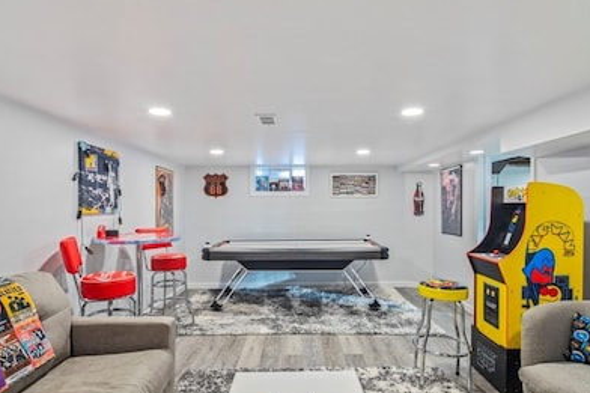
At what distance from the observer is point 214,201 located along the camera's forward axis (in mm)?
6613

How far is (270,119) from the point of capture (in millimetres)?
3112

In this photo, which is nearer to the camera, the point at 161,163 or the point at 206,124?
the point at 206,124

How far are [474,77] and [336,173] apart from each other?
15.0ft

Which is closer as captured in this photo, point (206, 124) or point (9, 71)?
point (9, 71)

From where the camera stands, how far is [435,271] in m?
6.31

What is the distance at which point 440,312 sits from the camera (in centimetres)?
473

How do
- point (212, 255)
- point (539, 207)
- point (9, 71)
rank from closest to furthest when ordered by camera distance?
1. point (9, 71)
2. point (539, 207)
3. point (212, 255)

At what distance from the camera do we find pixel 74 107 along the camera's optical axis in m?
2.82

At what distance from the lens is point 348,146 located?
14.8 ft

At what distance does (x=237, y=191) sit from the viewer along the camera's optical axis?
259 inches

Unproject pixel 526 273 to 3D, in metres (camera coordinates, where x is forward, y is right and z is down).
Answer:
(2.64, 1.67, 0.55)

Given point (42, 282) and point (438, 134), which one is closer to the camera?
point (42, 282)

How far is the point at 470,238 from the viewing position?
4944 millimetres

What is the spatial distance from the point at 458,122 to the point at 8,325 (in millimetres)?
3333

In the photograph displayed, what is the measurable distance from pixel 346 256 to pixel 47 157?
3494 millimetres

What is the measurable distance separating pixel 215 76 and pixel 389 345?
304 centimetres

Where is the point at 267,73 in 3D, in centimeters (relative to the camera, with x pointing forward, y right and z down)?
(201, -15, -68)

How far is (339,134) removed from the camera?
3771 mm

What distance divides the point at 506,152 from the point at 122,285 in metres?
3.45

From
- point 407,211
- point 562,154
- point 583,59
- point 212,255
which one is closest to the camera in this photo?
point 583,59

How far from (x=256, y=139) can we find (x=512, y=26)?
2.90 meters

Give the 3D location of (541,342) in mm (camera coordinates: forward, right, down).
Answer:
(2225, 1486, 873)
